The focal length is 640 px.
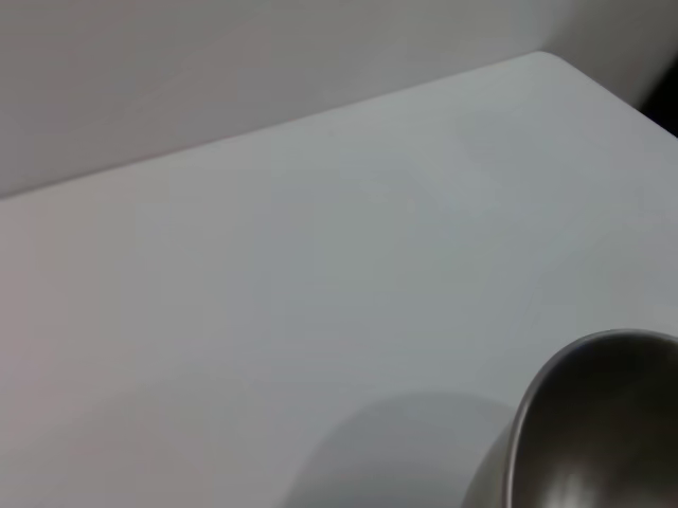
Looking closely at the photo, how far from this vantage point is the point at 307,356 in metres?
0.356

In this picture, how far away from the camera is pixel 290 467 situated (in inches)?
12.12

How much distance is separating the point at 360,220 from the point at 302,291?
87 millimetres

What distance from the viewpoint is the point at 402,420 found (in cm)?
34.3

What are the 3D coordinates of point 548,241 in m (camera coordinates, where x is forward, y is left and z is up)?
(0.497, -0.166, 0.012)

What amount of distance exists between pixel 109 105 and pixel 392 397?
228mm

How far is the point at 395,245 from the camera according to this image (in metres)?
0.443

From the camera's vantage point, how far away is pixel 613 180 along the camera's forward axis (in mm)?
594

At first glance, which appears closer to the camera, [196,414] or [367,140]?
[196,414]

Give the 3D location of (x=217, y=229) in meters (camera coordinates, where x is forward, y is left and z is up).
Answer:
(0.406, 0.072, 0.017)

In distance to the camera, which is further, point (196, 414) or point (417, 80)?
point (417, 80)

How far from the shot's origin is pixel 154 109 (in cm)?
39.4

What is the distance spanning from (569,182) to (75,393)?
1.445ft

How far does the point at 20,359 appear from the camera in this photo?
309 mm

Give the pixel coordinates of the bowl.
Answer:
(604,424)

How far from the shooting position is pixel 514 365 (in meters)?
0.395

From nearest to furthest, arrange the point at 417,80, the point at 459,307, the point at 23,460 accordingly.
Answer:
1. the point at 23,460
2. the point at 459,307
3. the point at 417,80

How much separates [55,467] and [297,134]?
303mm
